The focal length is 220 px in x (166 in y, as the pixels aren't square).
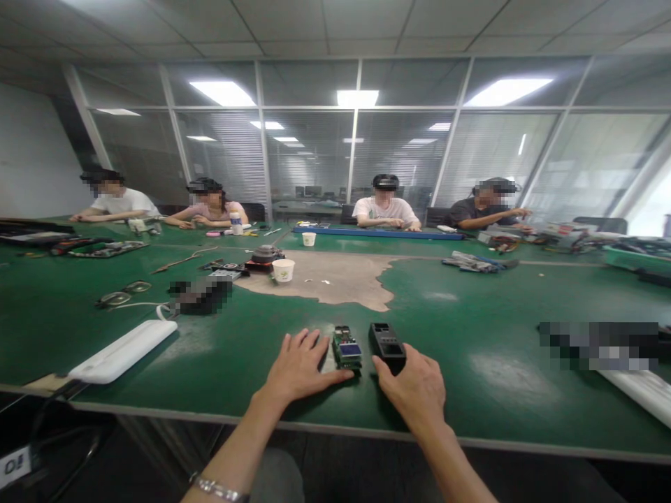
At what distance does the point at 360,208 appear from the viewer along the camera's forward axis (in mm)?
1852

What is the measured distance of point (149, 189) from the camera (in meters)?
3.19

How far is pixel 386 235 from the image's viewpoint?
1.48 m

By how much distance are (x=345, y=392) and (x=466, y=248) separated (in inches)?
52.60

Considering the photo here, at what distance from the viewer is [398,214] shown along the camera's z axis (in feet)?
6.50

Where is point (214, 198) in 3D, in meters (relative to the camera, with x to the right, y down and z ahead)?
(-1.067, -0.619, 1.856)

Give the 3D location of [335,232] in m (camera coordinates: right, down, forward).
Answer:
(-0.006, -0.173, 1.471)

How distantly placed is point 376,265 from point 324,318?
0.48 m

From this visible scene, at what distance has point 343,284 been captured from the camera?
745 millimetres

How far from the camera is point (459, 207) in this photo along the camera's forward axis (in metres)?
2.04

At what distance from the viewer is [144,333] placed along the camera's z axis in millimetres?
412

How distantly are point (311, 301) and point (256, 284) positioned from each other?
214mm

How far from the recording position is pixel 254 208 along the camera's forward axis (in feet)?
6.50

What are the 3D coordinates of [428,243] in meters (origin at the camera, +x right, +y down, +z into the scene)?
(0.593, -0.069, 1.415)

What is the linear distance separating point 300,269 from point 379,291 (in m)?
0.33

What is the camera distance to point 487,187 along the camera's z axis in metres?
2.13
